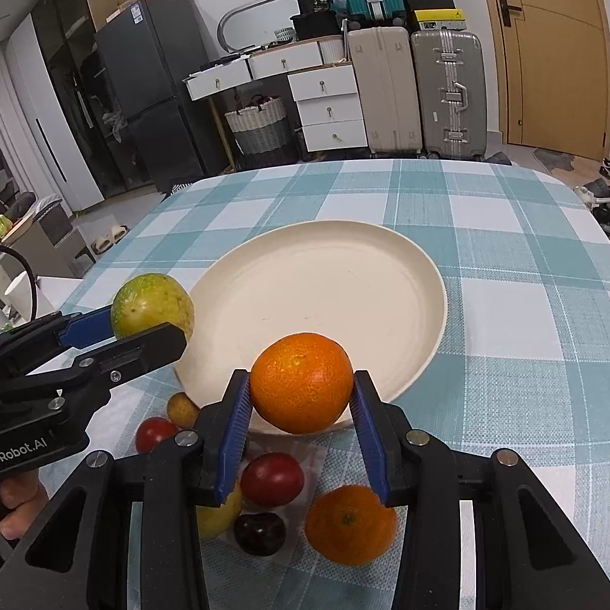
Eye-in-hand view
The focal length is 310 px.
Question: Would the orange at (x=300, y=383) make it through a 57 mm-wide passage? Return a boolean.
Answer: True

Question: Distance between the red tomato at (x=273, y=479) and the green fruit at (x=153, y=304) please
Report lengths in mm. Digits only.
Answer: 102

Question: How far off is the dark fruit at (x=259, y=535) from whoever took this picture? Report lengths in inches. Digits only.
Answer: 4.4

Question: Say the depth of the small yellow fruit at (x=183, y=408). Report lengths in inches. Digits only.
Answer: 6.8

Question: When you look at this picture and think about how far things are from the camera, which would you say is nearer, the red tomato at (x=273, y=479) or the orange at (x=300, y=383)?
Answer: orange

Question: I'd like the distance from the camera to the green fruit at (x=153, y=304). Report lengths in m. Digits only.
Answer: 0.137

